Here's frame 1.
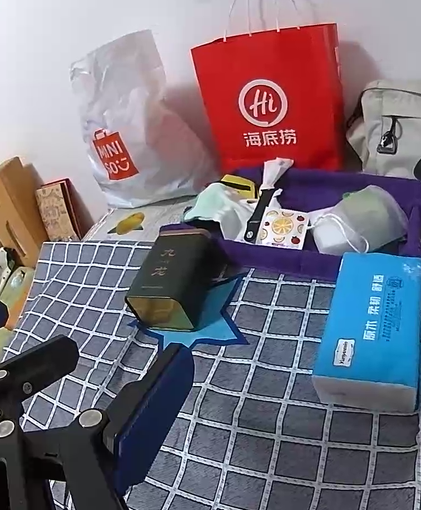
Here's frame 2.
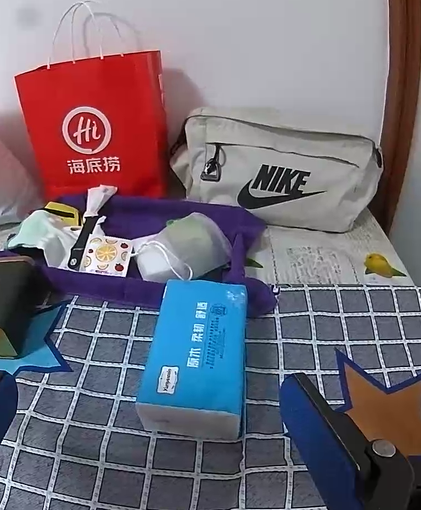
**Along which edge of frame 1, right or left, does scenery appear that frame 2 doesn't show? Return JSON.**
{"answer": "left"}

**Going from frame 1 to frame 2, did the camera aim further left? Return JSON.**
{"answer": "no"}

